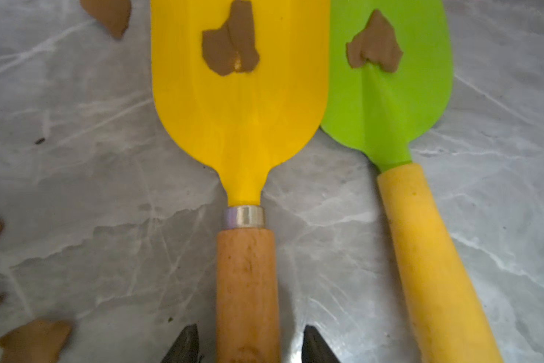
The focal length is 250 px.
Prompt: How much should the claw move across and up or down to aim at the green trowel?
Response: Approximately 61 millimetres right and 73 millimetres up.

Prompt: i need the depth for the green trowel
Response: The camera is 113 millimetres from the green trowel.

